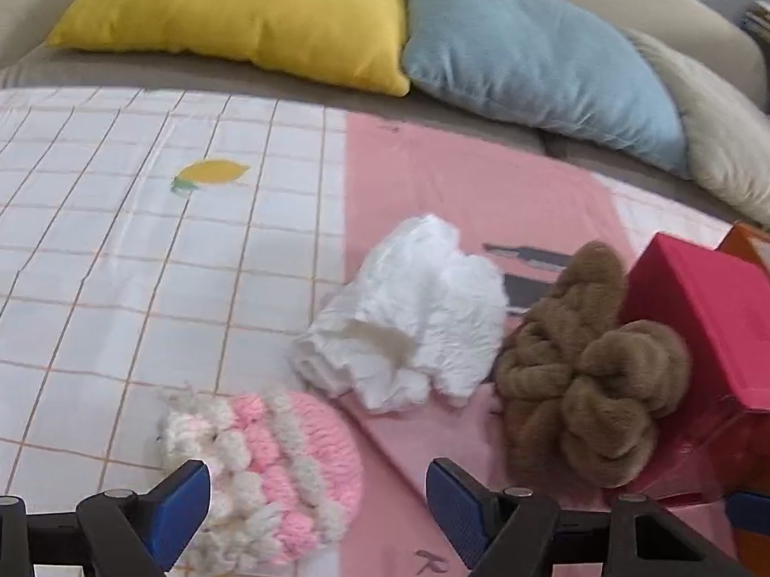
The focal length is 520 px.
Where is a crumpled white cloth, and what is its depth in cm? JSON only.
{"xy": [404, 327], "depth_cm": 25.7}
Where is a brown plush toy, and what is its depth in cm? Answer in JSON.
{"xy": [589, 376], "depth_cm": 22.2}
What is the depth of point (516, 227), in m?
0.412
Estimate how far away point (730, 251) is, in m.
0.292
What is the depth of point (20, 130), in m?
0.403
